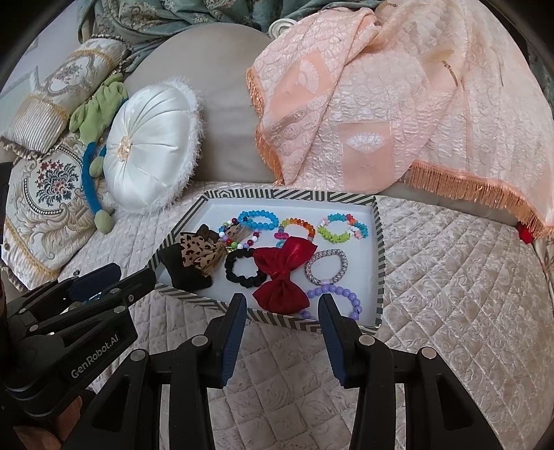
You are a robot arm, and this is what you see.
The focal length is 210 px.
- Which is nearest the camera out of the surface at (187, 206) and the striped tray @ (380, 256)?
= striped tray @ (380, 256)
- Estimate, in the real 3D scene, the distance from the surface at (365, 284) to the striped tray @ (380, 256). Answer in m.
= 0.040
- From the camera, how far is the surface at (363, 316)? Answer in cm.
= 22.1
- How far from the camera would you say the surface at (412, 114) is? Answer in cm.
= 25.4
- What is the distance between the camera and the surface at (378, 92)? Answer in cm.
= 27.6
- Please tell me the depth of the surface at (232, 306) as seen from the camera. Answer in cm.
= 10.4
